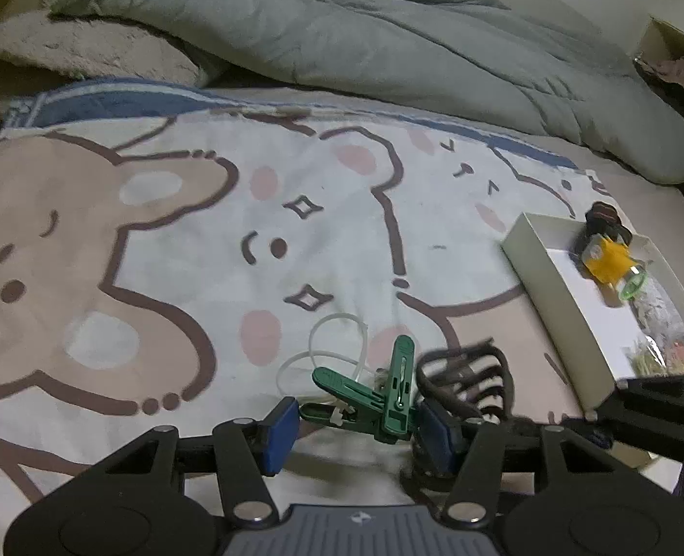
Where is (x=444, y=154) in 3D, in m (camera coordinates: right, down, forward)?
(0.130, -0.163, 0.443)

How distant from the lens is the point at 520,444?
86 millimetres

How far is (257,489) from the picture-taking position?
0.215ft

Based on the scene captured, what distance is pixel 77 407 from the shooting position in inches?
6.88

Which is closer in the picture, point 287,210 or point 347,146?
point 287,210

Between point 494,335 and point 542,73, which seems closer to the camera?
point 494,335

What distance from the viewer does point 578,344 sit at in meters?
0.270

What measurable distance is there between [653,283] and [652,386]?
0.336 meters

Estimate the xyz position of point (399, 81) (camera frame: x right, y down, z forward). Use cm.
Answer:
(9.6, -35.0, 57.3)

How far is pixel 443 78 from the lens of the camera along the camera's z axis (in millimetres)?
591

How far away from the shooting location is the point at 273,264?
0.972 ft

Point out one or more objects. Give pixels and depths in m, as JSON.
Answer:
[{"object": "bear-print blanket", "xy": [176, 239], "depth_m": 0.290}, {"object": "shallow white box", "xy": [544, 297], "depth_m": 0.315}, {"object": "grey quilt", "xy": [360, 40], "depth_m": 0.542}]

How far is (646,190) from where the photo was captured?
76.5 centimetres

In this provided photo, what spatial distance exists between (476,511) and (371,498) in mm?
157

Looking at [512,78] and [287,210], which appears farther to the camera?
[512,78]

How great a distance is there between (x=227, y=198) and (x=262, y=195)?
35mm

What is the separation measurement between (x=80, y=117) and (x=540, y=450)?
543mm

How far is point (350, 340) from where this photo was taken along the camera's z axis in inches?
10.29
